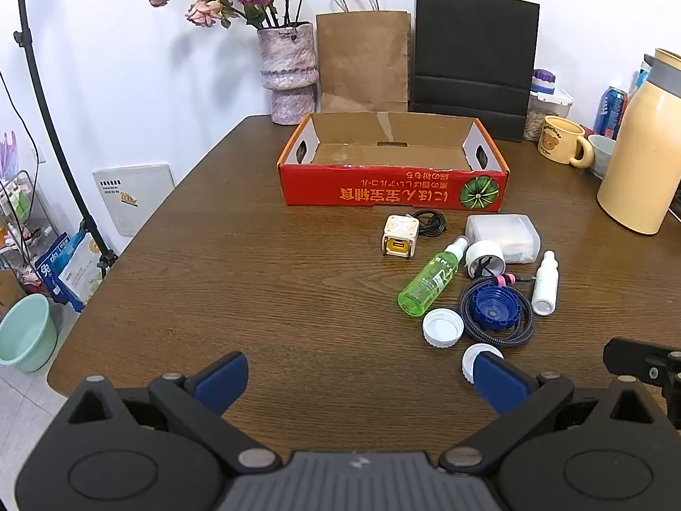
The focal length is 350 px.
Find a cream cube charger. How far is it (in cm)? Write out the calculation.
Pixel: (401, 236)
Opposite edges: (396, 256), (403, 215)
Size in pixels = √((403 - 396)² + (256 - 215)²) = 42 px
Physical size ≈ 5.2 cm
Distance = focal length · physical size / size in pixels = 350 · 5.2 / 42 = 43.3 cm
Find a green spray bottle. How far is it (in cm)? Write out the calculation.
Pixel: (428, 279)
Opposite edges: (425, 265), (447, 285)
Size in pixels = √((447 - 425)² + (285 - 265)²) = 30 px
Physical size ≈ 3.2 cm
Distance = focal length · physical size / size in pixels = 350 · 3.2 / 30 = 37.3 cm
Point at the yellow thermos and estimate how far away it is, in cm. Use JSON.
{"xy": [648, 141], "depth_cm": 38.6}
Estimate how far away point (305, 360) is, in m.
0.336
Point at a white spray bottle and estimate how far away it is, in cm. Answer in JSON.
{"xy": [545, 283], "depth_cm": 36.7}
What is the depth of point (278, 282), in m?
0.412
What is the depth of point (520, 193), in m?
0.549
